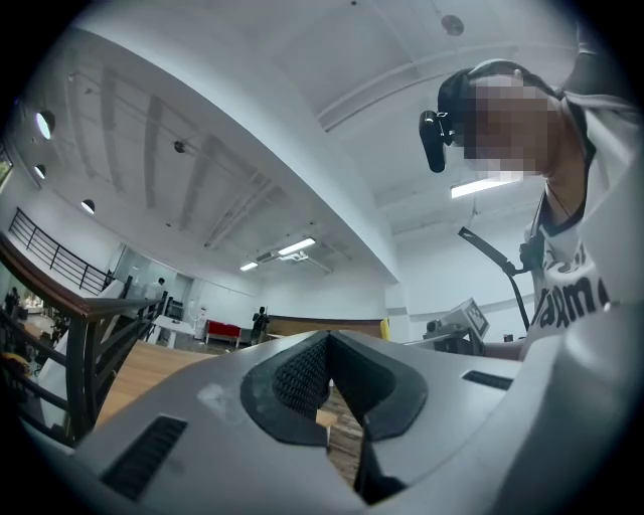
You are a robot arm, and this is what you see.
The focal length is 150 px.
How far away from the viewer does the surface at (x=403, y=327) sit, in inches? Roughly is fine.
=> About 107 in.
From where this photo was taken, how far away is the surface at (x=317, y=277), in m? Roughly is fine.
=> About 4.84 m.
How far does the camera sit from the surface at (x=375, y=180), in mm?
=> About 2430 mm.
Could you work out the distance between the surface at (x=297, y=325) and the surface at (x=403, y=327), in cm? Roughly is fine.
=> About 315 cm.
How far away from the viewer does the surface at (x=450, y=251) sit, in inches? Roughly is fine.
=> About 105 in.
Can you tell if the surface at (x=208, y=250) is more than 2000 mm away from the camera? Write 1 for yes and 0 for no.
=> 1
